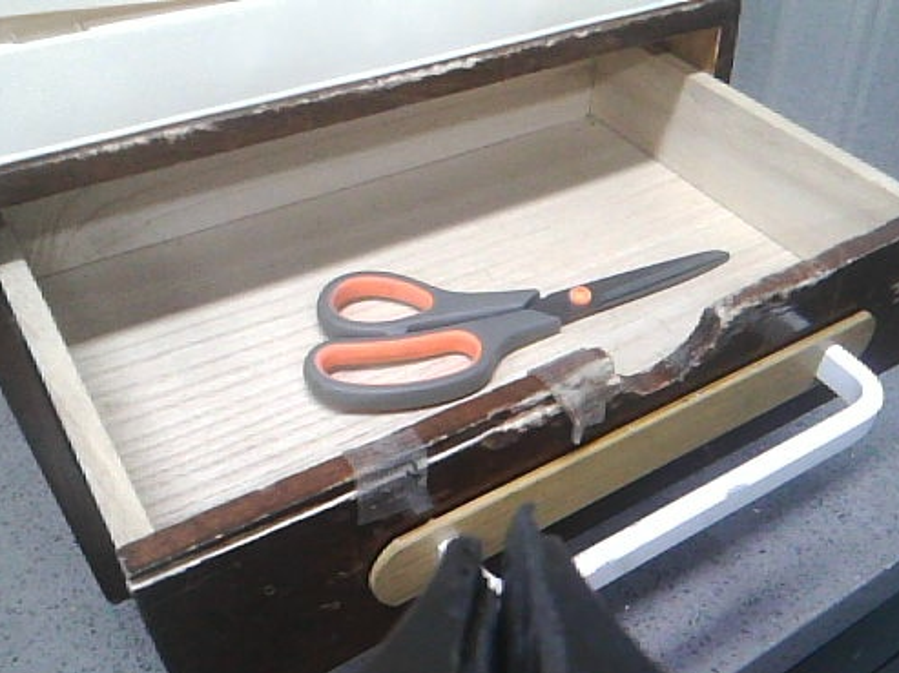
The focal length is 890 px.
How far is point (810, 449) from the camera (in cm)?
27.9
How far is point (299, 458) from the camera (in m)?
0.316
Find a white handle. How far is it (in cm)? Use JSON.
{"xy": [845, 374], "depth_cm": 30.7}
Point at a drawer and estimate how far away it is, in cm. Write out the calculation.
Position in the image: (139, 301)
Opposite edges: (50, 476), (748, 99)
Apparent span = √((748 - 50)² + (476 - 99)²) = 793 px
Actual span ≈ 34.1 cm
Depth = focal length · actual span / apparent span = 890 · 34.1 / 793 = 38.3 cm
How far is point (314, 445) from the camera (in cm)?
32.1
